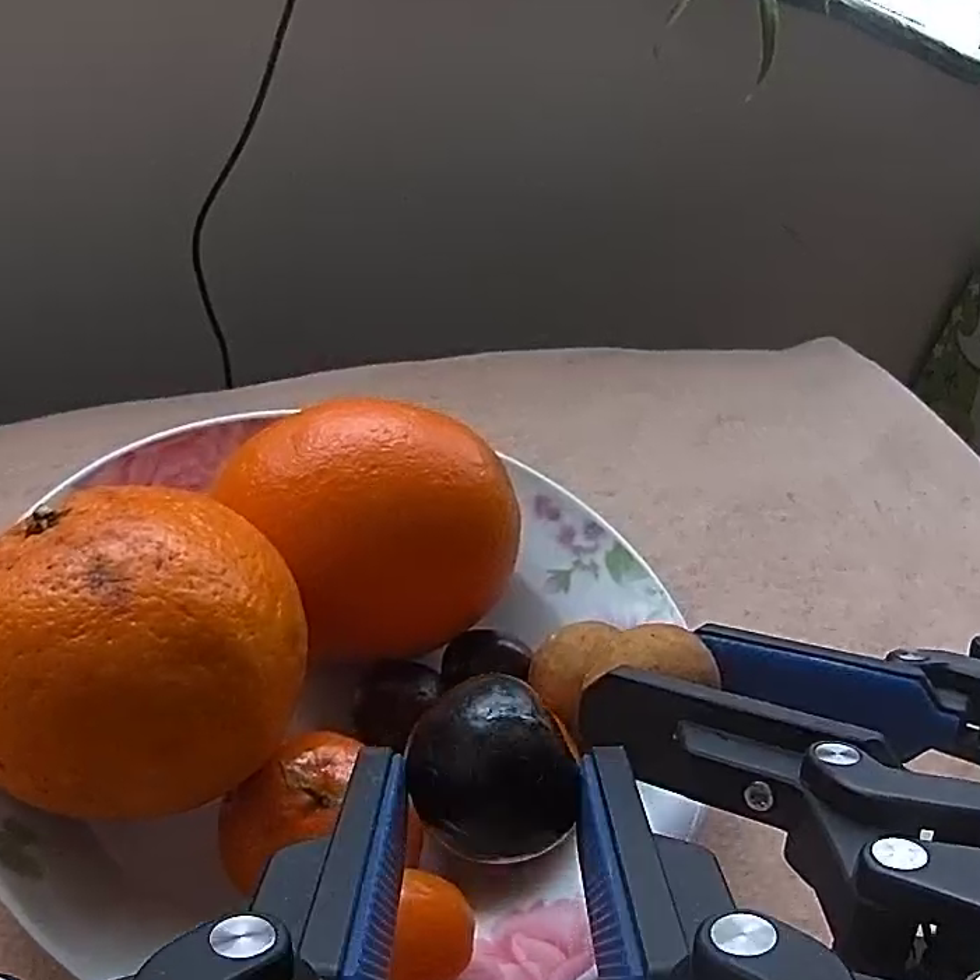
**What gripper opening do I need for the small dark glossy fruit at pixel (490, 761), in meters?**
About 0.022 meters, judging by the image.

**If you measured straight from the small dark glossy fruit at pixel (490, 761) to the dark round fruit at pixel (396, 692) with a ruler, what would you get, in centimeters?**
~8.7 centimeters

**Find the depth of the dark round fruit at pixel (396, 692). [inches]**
Approximately 7.6 inches.

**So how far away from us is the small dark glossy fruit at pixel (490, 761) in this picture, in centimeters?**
It's roughly 10.9 centimeters from the lens.

